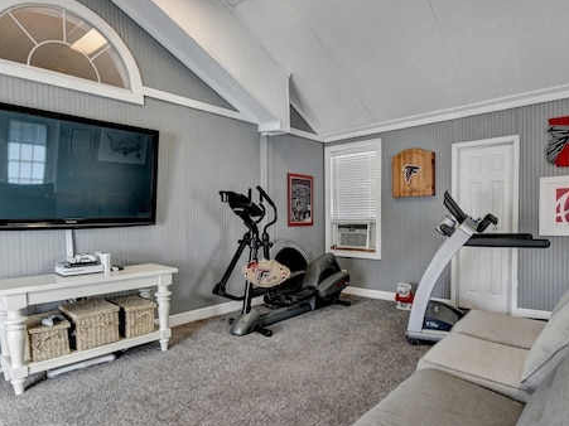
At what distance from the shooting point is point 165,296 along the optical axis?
118 inches

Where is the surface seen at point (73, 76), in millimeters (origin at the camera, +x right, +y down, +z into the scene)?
(-1820, -1193, 2974)

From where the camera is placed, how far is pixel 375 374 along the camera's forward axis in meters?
2.45

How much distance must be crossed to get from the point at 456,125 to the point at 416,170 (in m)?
0.72

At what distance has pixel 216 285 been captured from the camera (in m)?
3.94

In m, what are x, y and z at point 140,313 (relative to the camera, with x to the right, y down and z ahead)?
(-1.20, 0.84, 2.90)

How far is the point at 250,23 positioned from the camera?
12.1ft

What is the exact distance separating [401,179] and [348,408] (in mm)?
3166

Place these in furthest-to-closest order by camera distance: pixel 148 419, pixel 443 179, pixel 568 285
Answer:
pixel 443 179 > pixel 568 285 > pixel 148 419

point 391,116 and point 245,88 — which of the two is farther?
point 391,116

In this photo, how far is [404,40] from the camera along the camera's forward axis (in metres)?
3.34

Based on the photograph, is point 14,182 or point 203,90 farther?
point 203,90

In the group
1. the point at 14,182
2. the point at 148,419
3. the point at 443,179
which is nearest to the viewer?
the point at 148,419

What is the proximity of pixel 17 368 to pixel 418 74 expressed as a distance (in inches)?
172

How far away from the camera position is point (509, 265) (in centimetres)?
372

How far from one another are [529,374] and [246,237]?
2796 millimetres

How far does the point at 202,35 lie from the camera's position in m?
3.31

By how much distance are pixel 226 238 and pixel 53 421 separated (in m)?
2.36

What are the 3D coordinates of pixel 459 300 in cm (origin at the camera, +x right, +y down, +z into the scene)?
(217, 108, 406)

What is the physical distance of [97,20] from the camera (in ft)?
10.0

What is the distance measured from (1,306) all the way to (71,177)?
1.07 m

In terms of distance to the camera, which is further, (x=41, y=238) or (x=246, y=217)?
(x=246, y=217)

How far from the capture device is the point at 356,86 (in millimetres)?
4095
